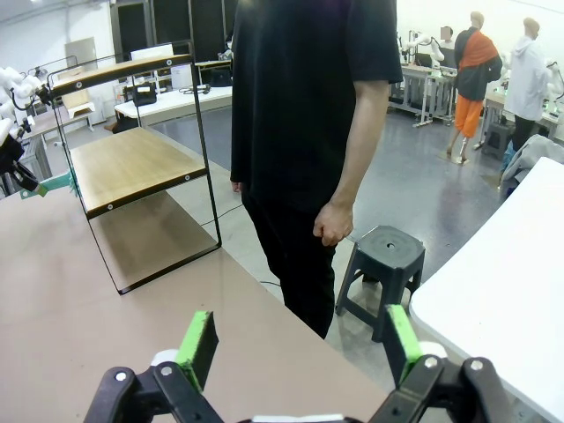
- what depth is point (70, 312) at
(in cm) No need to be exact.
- Approximately 44 cm.
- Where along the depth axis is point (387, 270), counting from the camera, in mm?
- Approximately 1180 mm.
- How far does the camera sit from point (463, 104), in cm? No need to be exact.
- Approximately 282 cm.
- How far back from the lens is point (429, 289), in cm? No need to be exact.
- Approximately 47 cm.
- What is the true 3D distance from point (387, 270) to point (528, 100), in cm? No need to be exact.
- Approximately 226 cm.
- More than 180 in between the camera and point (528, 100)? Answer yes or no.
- No.
